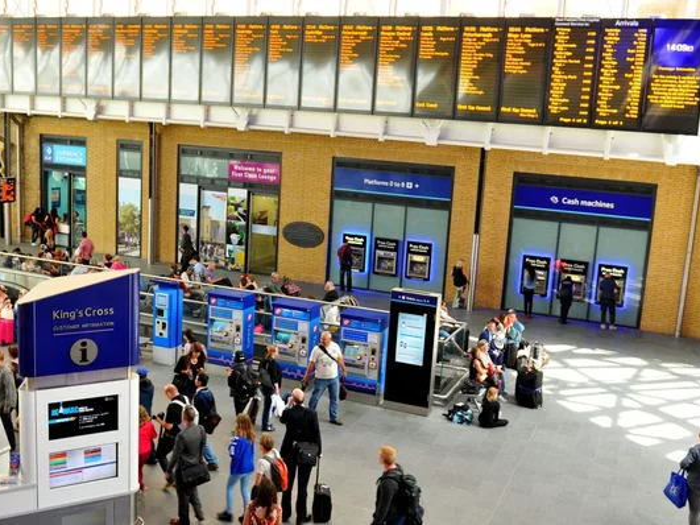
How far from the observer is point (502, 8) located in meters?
20.6

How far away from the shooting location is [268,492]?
817cm

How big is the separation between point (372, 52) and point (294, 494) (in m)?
11.7

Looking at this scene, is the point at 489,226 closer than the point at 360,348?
No

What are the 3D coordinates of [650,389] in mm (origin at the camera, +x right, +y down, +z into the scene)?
(5975, 2529, 16168)

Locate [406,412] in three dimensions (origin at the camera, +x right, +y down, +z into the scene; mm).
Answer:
(989, 2611, 14138)

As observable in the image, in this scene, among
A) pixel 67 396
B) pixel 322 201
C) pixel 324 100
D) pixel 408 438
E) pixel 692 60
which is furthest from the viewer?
pixel 322 201

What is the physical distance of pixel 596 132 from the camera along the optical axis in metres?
18.8

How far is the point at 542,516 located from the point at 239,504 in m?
3.91

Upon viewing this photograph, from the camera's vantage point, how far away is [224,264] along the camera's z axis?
24939mm

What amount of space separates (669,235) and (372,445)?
11.3m

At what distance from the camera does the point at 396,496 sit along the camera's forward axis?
27.3 feet

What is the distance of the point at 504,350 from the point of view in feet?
52.8

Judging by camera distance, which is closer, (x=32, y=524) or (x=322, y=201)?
(x=32, y=524)

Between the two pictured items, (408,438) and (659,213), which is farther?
(659,213)

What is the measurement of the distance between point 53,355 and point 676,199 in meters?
16.7

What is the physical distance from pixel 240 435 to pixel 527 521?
12.7 ft

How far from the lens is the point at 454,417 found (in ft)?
45.2

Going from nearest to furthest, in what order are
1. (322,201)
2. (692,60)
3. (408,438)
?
(408,438), (692,60), (322,201)

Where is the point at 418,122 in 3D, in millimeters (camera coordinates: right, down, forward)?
(1706, -3496, 20179)

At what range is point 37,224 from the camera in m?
26.9

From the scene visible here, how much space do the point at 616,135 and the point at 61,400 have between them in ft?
48.3

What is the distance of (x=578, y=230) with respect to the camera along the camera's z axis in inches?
826
